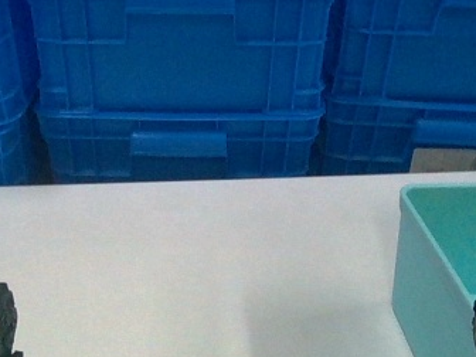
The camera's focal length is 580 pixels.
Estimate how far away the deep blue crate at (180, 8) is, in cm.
55.8
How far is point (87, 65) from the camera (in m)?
0.579
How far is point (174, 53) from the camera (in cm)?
57.4
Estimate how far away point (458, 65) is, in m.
0.626
